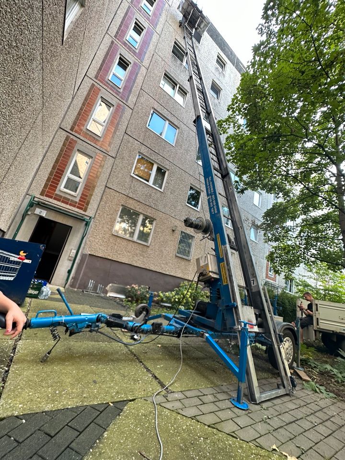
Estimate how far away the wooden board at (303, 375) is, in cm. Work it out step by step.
Opposite edges: (294, 367), (307, 381)
Physical span: about 40.5 cm
Apparent span = sqrt((307 - 294)^2 + (381 - 367)^2) = 19 px
Focal length: about 200 px
Depth = focal length * physical span / apparent span = 200 * 40.5 / 19 = 426.3 cm
